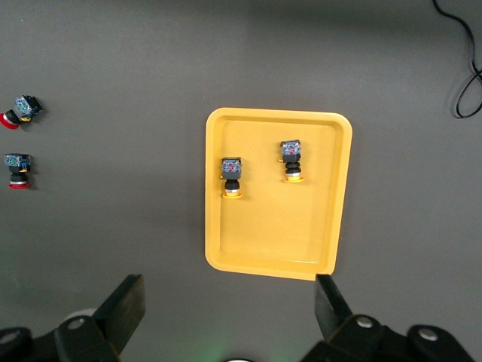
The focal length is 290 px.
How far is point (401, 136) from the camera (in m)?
0.53
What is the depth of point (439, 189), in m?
0.54
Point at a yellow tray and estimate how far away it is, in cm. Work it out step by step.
Position in the image: (280, 230)
Opposite edges: (268, 274), (280, 110)
Apparent size = √((280 - 268)² + (274 - 110)²) = 164 px
Real size ≈ 33.0 cm
Depth = focal length × real size / apparent size = 290 × 33.0 / 164 = 58.4 cm
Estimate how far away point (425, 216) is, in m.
0.56
